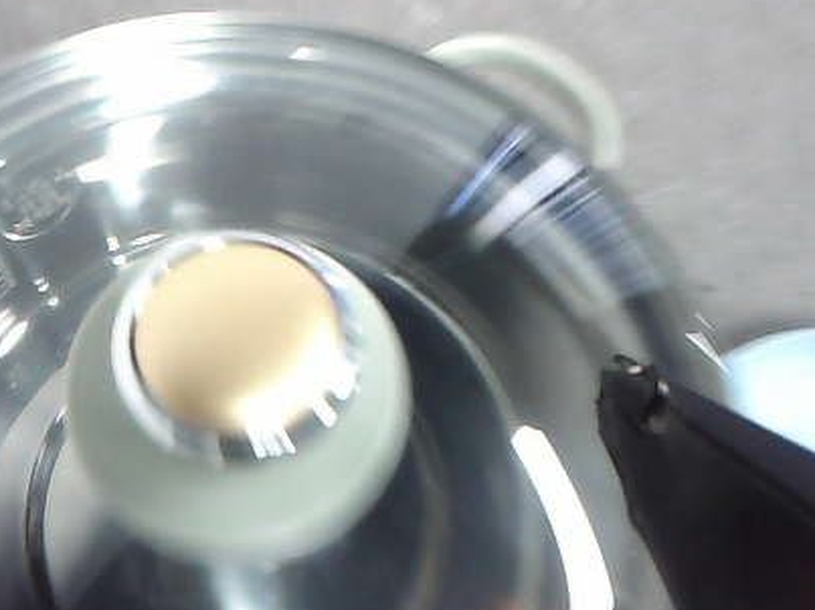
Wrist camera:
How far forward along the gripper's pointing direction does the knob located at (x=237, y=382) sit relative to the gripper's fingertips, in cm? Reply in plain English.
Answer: In the gripper's forward direction, the gap from the tips to the knob located at (x=237, y=382) measures 3.2 cm.
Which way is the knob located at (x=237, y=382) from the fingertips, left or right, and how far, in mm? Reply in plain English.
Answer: Relative to the jaws, the side-to-side position of the knob located at (x=237, y=382) is 11 mm to the left.
